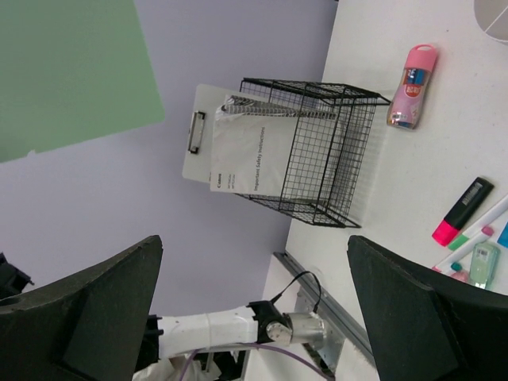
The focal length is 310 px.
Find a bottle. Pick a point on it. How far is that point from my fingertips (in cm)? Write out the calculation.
Where the fingertips would meet: pixel (253, 241), depth ~ 14.9 cm
Bottle: pixel (405, 110), depth ~ 49.8 cm
Forward = object depth - fingertip depth = 49.8 - 14.9 = 34.9 cm
Right of the fingertips ~ 23.8 cm
Down from the fingertips ~ -15.5 cm
Total distance = sqrt(forward**2 + right**2 + down**2) = sqrt(34.9**2 + 23.8**2 + (-15.5)**2) = 45.0 cm
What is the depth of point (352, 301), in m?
0.619
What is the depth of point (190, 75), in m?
0.767
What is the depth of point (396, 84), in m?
0.570
